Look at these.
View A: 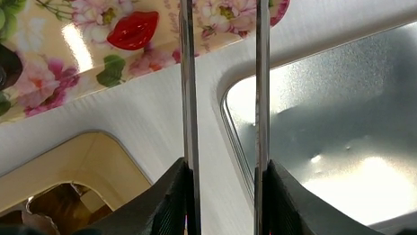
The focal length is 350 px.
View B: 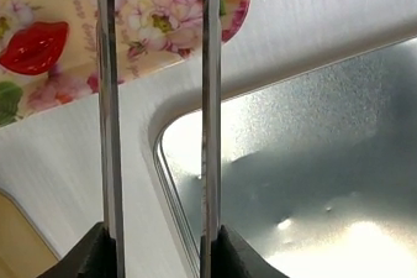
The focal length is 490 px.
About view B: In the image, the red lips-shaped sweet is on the left.
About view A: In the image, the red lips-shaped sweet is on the left.
